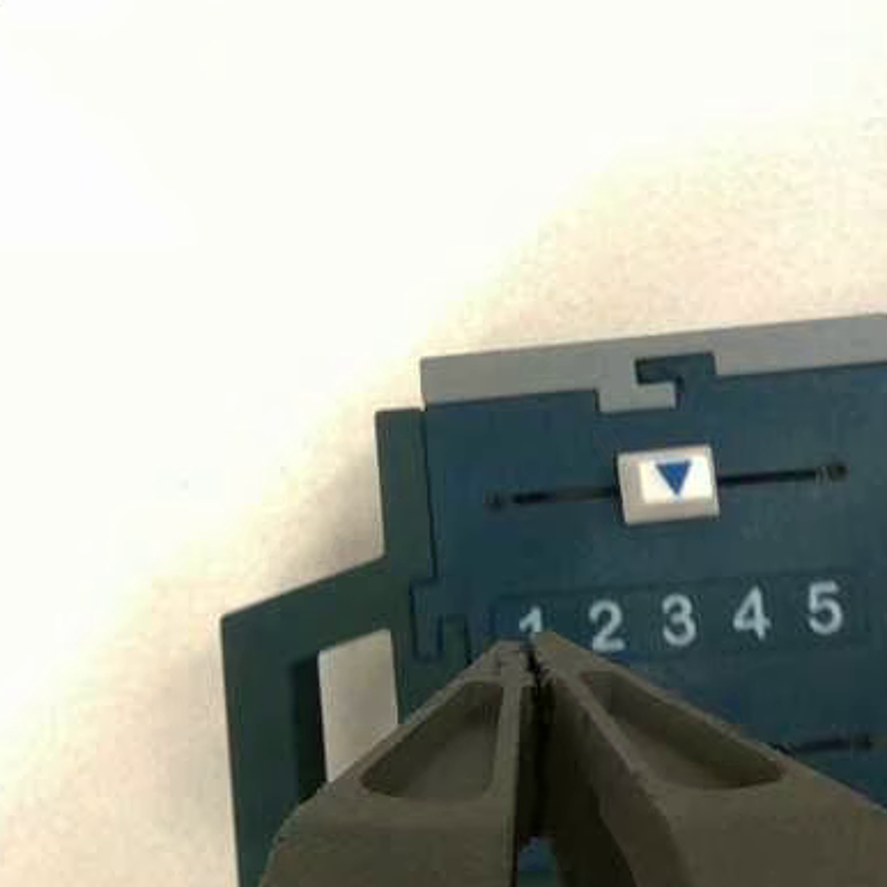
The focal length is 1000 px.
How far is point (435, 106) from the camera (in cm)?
30.5
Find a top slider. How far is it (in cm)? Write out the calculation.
Position in the image: (667, 481)
Edges: (618, 489), (714, 480)
Size in pixels = sqrt((714 - 618)^2 + (489 - 480)^2) = 96 px
Actual size: about 1.9 cm
Depth = focal length * actual size / size in pixels = 1000 * 1.9 / 96 = 19.8 cm
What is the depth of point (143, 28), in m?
0.31
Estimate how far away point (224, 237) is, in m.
0.31
